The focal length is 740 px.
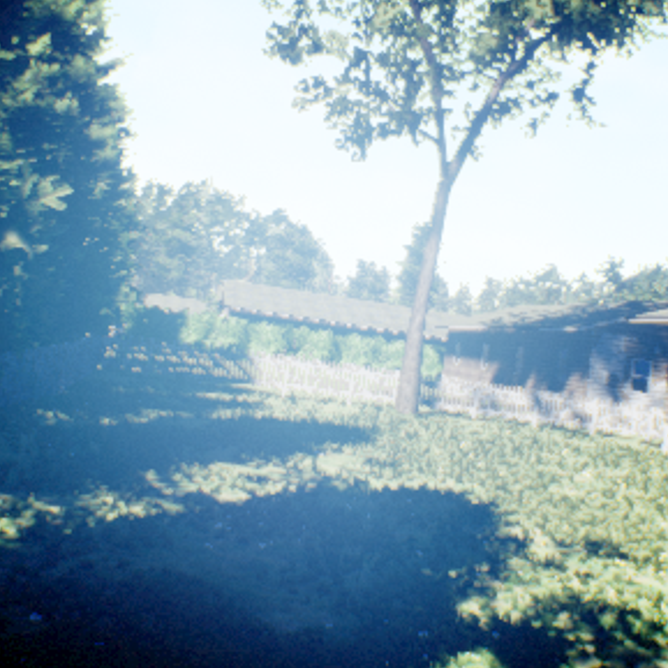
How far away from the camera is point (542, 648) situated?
20.2ft

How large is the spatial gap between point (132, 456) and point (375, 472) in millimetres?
4238

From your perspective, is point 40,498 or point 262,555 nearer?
point 262,555

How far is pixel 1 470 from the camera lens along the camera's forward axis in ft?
31.2

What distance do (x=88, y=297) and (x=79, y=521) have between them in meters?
17.4

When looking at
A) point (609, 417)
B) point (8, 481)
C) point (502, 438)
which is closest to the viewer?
point (8, 481)

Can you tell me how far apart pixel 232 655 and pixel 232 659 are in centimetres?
11

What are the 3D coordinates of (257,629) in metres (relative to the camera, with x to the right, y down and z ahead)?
(-0.54, 2.09, 5.66)

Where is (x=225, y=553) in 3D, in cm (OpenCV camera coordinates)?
(-104, 208, 752)

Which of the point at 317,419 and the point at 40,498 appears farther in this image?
the point at 317,419

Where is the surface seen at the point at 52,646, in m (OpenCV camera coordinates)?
(-1.78, 1.93, 5.00)

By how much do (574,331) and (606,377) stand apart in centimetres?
276

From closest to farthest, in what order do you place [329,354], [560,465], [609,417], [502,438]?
1. [560,465]
2. [502,438]
3. [609,417]
4. [329,354]

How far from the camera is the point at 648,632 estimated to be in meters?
7.05

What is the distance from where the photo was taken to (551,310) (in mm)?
44396

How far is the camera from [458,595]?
24.0ft

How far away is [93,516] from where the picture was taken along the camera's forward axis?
815 cm

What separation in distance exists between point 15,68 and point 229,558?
6.21 metres

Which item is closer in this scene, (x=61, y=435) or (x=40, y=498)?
(x=40, y=498)

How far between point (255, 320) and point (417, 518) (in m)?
46.5

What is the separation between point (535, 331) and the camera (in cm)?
3963

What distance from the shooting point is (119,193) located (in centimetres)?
3881

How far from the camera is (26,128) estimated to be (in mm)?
17846
